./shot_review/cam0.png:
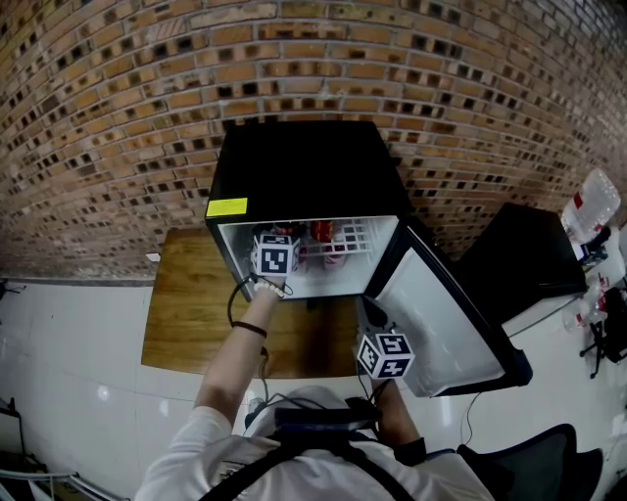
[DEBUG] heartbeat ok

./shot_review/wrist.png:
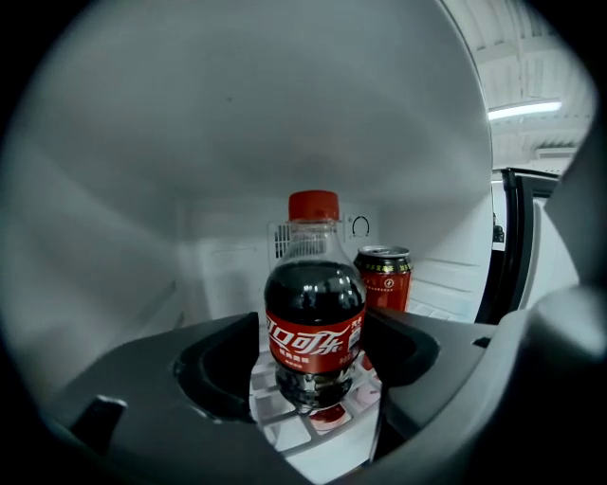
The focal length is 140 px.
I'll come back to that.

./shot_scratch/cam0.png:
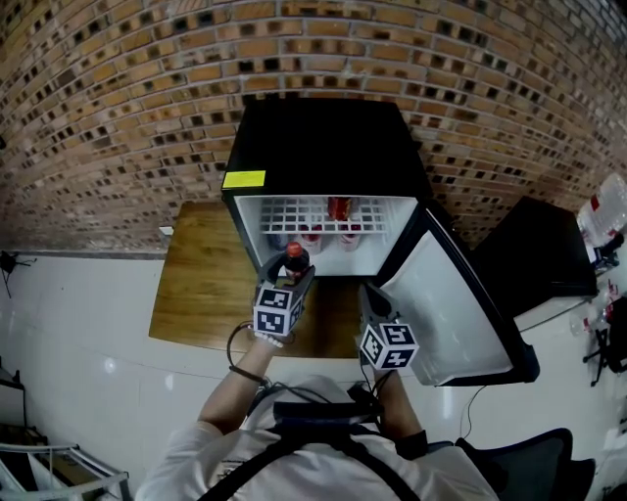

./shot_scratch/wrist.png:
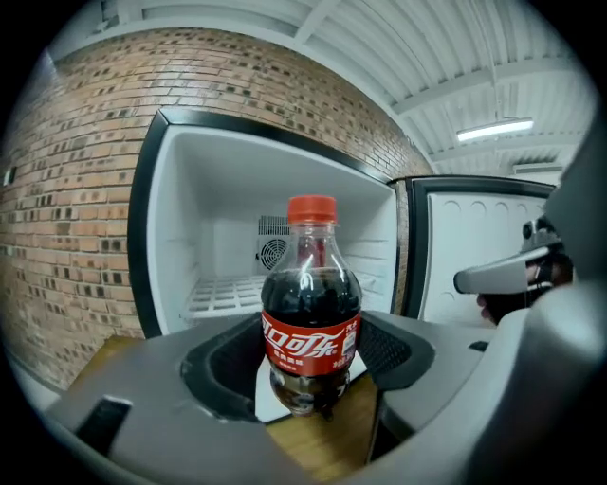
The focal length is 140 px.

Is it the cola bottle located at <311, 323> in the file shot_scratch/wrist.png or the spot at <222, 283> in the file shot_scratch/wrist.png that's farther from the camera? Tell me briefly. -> Looks like the spot at <222, 283> in the file shot_scratch/wrist.png.
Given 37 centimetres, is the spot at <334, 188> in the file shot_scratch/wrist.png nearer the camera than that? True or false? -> true
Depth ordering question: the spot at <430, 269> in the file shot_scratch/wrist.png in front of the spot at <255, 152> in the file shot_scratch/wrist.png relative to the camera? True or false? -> false
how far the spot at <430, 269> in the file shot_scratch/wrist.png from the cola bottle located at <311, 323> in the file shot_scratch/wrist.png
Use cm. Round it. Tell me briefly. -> approx 28 centimetres
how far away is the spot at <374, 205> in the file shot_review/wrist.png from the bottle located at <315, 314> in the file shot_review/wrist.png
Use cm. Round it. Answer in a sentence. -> They're about 25 centimetres apart.
